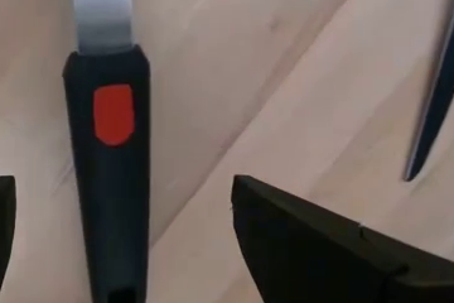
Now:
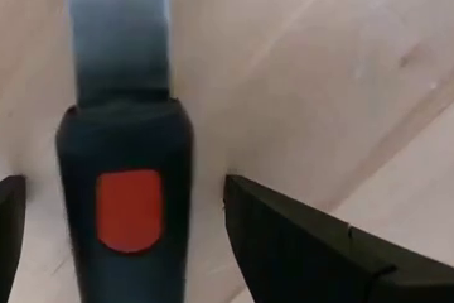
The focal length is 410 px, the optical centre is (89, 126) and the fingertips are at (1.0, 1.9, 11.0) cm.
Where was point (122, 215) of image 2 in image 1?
[113, 116]
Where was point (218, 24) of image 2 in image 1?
[157, 7]
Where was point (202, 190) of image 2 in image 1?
[155, 110]
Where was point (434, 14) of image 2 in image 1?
out of view
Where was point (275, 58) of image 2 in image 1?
[193, 29]
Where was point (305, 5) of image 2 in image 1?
out of view
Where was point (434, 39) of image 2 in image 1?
[288, 11]
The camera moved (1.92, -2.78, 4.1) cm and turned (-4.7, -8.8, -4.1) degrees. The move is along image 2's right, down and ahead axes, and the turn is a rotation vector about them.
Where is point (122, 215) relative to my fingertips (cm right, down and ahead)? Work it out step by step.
Match in image 1: (113, 116)
Lens distortion: small
With the camera's turn undone = (113, 116) rotated by (4.7, 8.8, 4.1) degrees = (179, 86)
Disparity in y = 86 - 215 = -129 px
Pixels from centre = 86 - 126 = -40 px
Depth = (focal length * move down - pixels from centre * move ahead) / disparity = (410 * (-2.78) - (-40) * 4.1) / (-129) = (-1139.8 - (-164)) / (-129) = -975.8 / (-129) = 7.6 cm
Right of the camera = (x - centre x) * depth / focal length = (122 - 89) * 7.6 / 410 = 0.6 cm
Down from the camera = (y - centre y) * depth / focal length = (215 - 126) * 7.6 / 410 = 1.6 cm
Offset = (right, down, depth) - fingertips = (0.6, 1.6, 7.6) - (1.0, 1.9, 11.0) = (-0.4, -0.3, -3.4) cm
If I closed now, would that point be between the fingertips? maybe
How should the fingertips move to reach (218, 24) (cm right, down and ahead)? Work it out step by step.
Match in image 1: (157, 7)
Lens distortion: small
With the camera's turn undone = (157, 7) rotated by (4.7, 8.8, 4.1) degrees = (237, -28)
Disparity in y = -28 - 24 = -52 px
Pixels from centre = -28 - 126 = -154 px
Depth = (focal length * move down - pixels from centre * move ahead) / disparity = (410 * (-2.78) - (-154) * 4.1) / (-52) = (-1139.8 - (-631.4)) / (-52) = -508.4 / (-52) = 9.8 cm
Right of the camera = (x - centre x) * depth / focal length = (218 - 89) * 9.8 / 410 = 3.1 cm
Down from the camera = (y - centre y) * depth / focal length = (24 - 126) * 9.8 / 410 = -2.4 cm
Offset = (right, down, depth) - fingertips = (3.1, -2.4, 9.8) - (1.0, 1.9, 11.0) = (2.1, -4.3, -1.2) cm
If I closed now, would that point be between the fingertips? no
